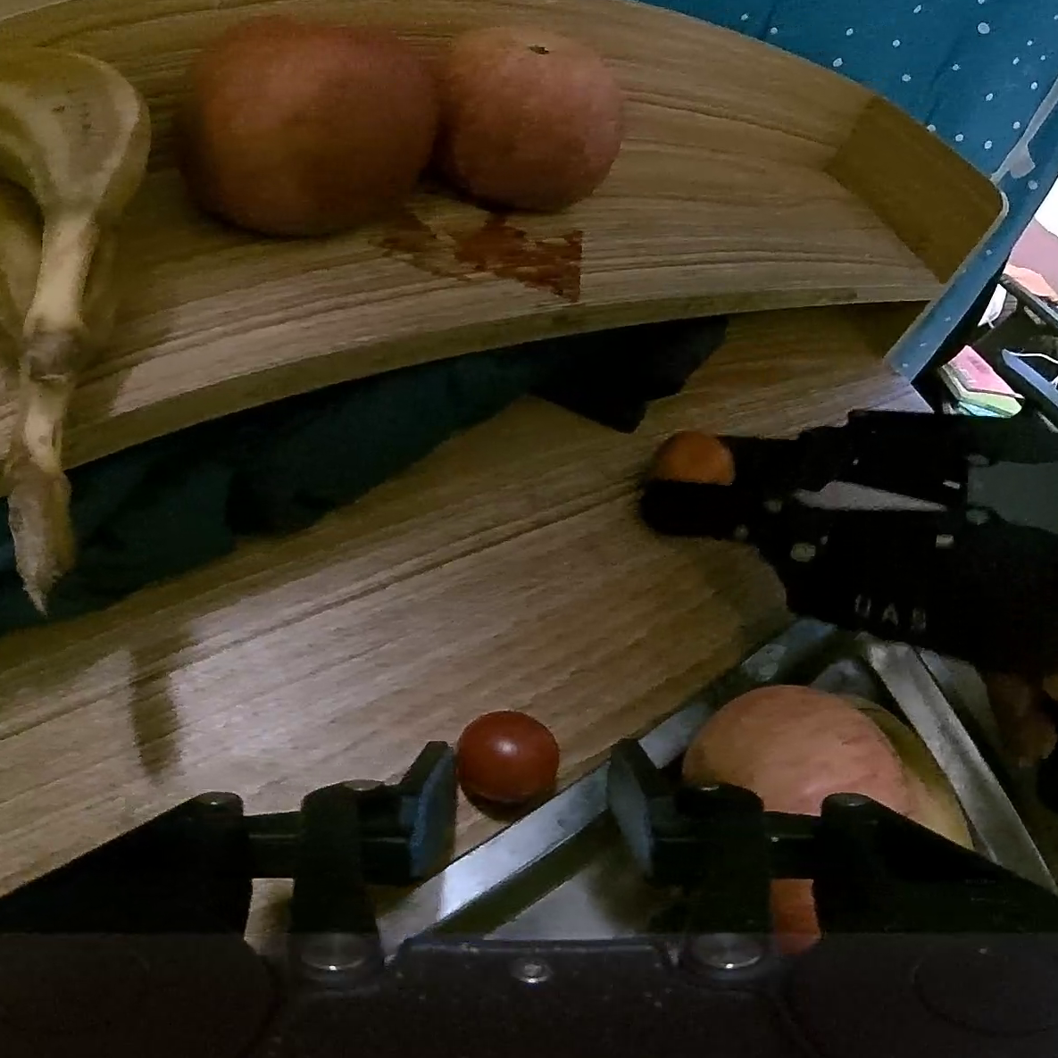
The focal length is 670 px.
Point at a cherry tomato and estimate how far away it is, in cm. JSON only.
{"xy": [507, 754], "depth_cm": 15.6}
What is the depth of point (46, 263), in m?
0.087
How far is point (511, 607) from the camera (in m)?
0.198
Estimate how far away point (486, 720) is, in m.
0.161
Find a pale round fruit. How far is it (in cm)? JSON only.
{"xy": [304, 126], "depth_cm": 11.7}
